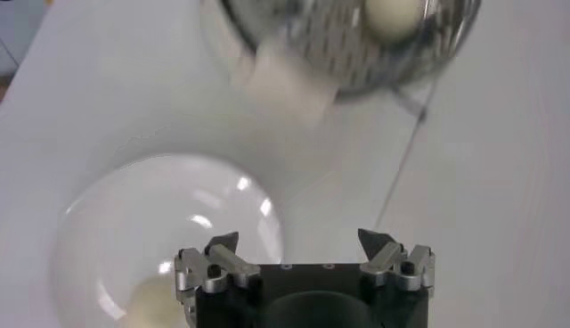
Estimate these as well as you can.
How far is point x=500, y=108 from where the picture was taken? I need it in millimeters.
The camera is 593 mm from point x=500, y=108.
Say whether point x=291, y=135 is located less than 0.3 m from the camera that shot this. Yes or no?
No.
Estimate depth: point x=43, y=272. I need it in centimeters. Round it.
Depth: 37 cm.
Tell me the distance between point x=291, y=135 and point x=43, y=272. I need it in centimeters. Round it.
Close to 38 cm.
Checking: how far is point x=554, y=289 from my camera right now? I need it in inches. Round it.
Approximately 28 in.
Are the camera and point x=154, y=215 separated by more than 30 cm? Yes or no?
Yes.
